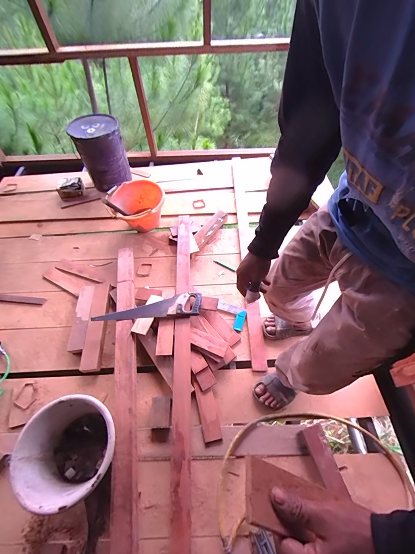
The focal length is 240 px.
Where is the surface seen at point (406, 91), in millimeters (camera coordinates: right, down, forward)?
(158, -147, 191)

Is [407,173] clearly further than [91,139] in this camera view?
No

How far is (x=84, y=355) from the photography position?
1003mm

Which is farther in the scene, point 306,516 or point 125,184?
point 125,184

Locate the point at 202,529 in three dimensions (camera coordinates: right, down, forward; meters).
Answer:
(-0.016, 0.798, 0.762)

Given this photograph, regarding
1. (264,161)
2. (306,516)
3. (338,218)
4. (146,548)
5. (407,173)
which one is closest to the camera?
(407,173)

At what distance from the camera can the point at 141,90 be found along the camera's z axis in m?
1.68

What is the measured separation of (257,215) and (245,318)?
2.392ft

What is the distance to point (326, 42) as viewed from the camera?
0.23 m

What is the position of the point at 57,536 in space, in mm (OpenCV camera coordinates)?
(-472, 814, 756)

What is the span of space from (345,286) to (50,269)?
1415mm

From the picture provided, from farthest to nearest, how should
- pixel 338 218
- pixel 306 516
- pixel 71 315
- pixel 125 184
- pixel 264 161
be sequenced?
pixel 264 161
pixel 125 184
pixel 71 315
pixel 338 218
pixel 306 516

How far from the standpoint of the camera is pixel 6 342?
110.0 cm

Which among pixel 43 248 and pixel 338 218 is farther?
pixel 43 248

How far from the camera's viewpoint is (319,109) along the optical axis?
37.1 cm

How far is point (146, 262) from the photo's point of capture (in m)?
1.36

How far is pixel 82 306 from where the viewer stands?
1.16m

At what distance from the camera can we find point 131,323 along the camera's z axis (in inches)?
40.86

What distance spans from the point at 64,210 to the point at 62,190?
0.16m

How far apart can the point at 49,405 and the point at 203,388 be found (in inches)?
20.68

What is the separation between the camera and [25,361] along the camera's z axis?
1.05m

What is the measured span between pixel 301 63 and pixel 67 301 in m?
1.30

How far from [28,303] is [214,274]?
952 millimetres
